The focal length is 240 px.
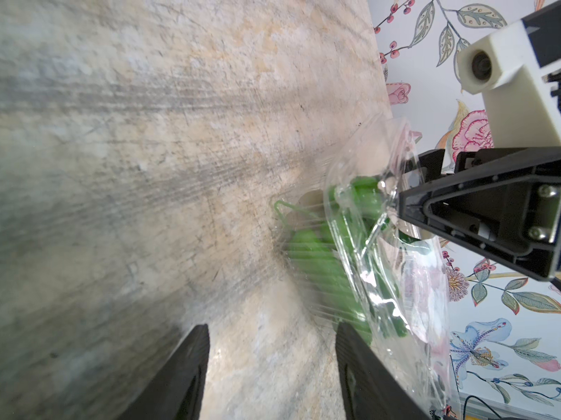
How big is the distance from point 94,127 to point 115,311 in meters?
0.06

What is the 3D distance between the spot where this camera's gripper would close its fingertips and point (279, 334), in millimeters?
57

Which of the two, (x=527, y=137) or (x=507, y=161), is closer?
(x=507, y=161)

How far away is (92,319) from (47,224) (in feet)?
0.11

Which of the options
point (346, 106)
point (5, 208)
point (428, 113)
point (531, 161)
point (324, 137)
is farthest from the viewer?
point (428, 113)

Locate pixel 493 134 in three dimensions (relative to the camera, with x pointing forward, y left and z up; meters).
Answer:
(0.182, -0.162, 0.054)

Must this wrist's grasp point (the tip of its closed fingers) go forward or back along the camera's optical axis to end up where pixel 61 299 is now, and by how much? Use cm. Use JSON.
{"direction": "back", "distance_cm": 2.3}

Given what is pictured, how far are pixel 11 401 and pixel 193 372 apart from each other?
0.152 feet

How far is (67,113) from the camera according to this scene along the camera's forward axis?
7.9cm

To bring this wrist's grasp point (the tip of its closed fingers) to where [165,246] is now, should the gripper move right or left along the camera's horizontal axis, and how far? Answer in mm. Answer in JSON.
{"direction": "left", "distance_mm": 47}

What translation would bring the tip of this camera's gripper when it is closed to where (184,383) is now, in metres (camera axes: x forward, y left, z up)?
(-0.025, 0.026, 0.000)

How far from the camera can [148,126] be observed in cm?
10.0

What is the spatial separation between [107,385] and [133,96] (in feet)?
0.33

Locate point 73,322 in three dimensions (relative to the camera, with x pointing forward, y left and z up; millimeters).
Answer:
(74, 66, -34)

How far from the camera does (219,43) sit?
0.456ft

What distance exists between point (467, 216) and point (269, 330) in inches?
5.54

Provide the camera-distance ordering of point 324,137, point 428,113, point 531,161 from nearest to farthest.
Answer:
point 531,161 < point 324,137 < point 428,113

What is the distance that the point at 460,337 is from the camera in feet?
2.06

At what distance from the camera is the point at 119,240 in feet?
0.28

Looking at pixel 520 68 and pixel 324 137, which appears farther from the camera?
pixel 324 137

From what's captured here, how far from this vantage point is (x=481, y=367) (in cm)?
62.2

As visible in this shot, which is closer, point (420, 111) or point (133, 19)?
point (133, 19)

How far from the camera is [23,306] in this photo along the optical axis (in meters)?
0.07

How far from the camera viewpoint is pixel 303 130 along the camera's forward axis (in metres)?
0.20

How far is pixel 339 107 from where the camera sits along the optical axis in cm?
27.4

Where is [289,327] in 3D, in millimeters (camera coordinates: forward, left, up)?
(157, -6, -72)

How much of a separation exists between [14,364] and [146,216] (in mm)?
52
